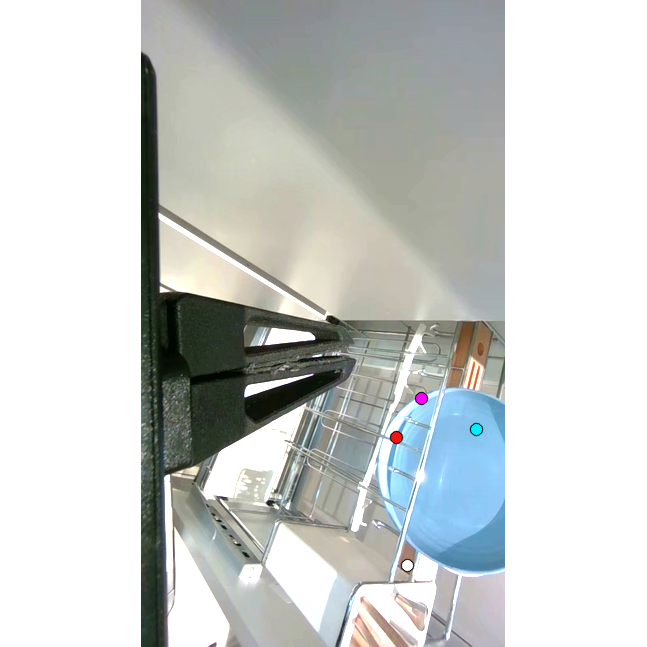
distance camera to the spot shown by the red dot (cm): 44.3
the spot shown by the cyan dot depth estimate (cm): 41.2
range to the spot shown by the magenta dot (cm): 44.7
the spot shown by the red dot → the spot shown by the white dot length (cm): 14.2
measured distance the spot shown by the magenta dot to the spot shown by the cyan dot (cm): 7.4
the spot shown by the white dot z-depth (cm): 38.2
